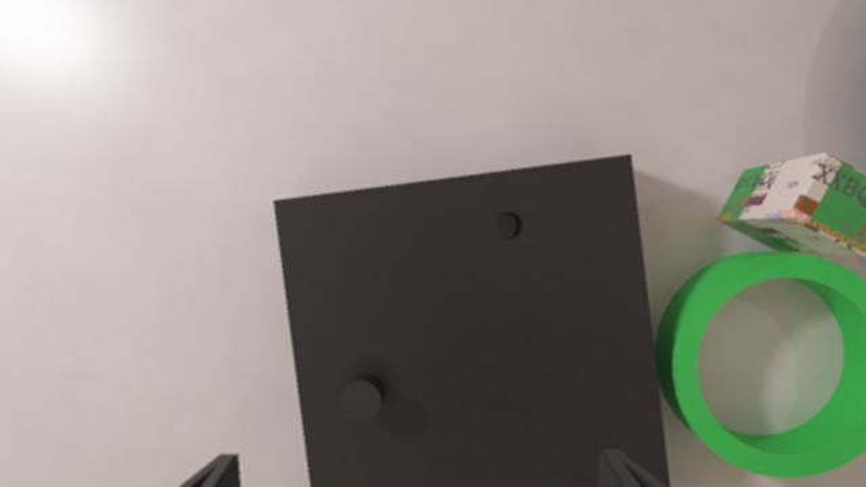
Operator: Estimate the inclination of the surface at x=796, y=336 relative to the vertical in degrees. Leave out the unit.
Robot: 90
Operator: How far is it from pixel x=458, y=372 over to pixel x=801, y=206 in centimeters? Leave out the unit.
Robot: 15
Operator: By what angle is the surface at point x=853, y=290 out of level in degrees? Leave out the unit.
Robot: 1
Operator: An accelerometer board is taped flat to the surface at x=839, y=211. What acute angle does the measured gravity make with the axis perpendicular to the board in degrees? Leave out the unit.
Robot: 0
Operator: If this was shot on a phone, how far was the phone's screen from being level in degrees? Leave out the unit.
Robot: 3
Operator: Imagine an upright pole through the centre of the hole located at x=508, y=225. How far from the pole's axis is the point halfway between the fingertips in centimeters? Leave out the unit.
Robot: 7
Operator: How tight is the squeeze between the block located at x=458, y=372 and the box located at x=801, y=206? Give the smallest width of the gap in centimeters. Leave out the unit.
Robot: 4
